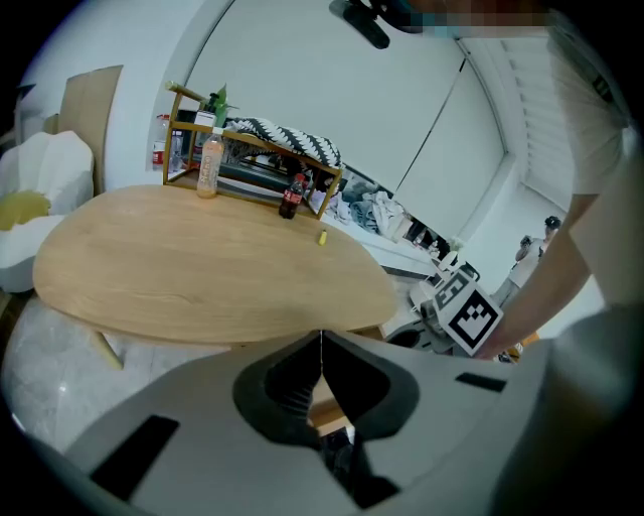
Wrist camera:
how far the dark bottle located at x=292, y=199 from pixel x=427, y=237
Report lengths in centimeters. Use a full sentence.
As the crow flies, the dark bottle located at x=292, y=199 to pixel x=427, y=237 is 233.3 cm.
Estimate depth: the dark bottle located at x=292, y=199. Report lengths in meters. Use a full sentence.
Measured from the camera, the dark bottle located at x=292, y=199 is 0.493 m away.
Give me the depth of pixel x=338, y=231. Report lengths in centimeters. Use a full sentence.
The distance from the camera to pixel x=338, y=231 is 68.5 cm.
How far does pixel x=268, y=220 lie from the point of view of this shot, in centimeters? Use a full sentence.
Pixel x=268, y=220 lies at roughly 47.3 cm from the camera.
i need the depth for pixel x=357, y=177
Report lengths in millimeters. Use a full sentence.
The range from the camera to pixel x=357, y=177 is 1299 mm.
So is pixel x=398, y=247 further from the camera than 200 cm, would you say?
no
